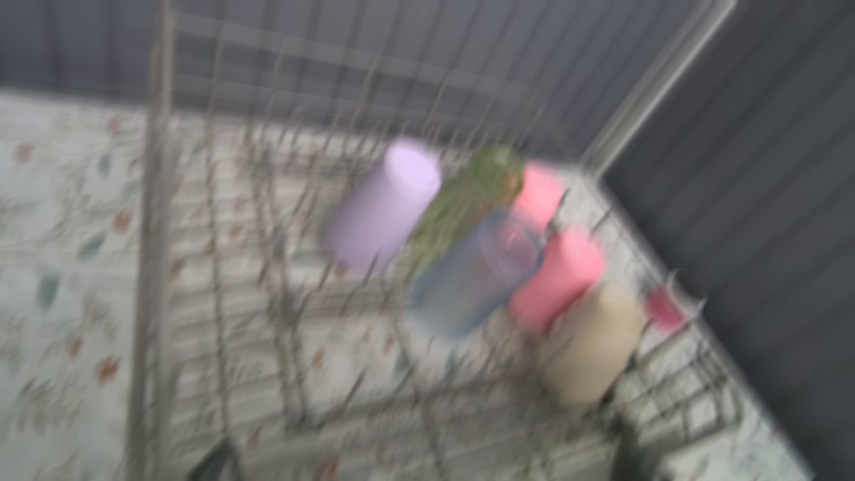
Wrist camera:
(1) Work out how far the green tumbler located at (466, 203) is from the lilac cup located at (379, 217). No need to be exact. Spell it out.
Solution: Four inches.
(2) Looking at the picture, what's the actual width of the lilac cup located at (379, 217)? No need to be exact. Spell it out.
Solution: Three inches.
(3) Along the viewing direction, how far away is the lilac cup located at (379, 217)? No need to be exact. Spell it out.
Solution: Seventeen inches.
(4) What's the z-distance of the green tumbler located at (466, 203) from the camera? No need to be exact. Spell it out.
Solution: Eighteen inches.
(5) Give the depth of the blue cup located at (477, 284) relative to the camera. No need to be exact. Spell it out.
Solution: Sixteen inches.
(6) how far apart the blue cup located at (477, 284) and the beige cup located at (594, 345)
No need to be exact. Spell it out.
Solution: Five inches.
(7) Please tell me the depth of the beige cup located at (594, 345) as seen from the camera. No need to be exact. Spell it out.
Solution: Seventeen inches.
